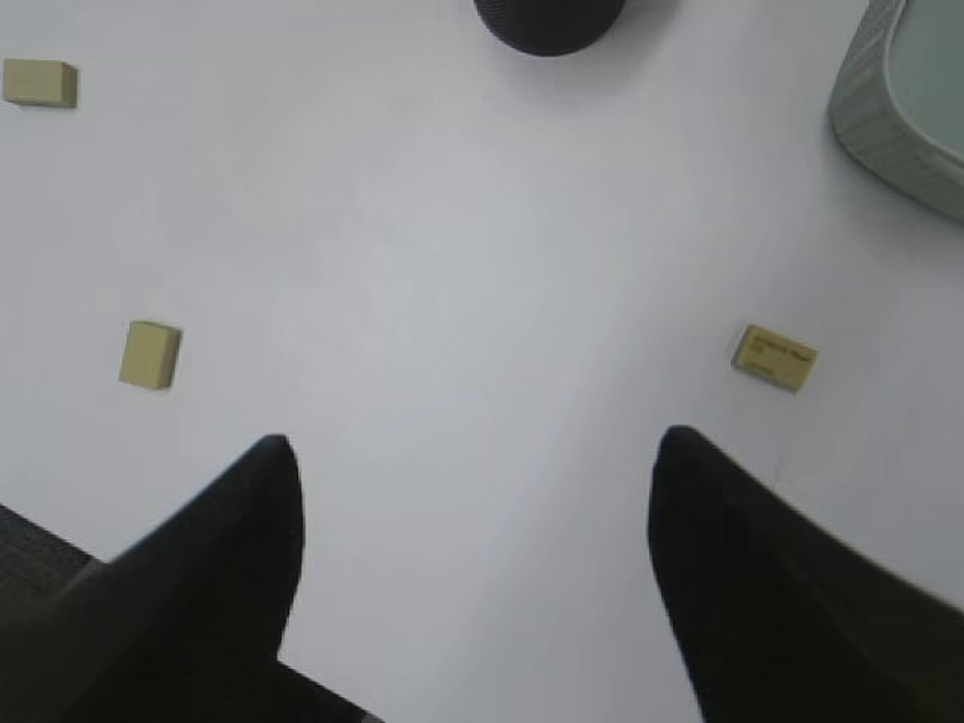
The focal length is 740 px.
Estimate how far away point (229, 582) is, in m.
0.091
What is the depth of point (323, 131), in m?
0.370
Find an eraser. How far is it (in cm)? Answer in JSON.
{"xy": [774, 357], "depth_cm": 34.7}
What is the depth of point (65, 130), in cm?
38.3
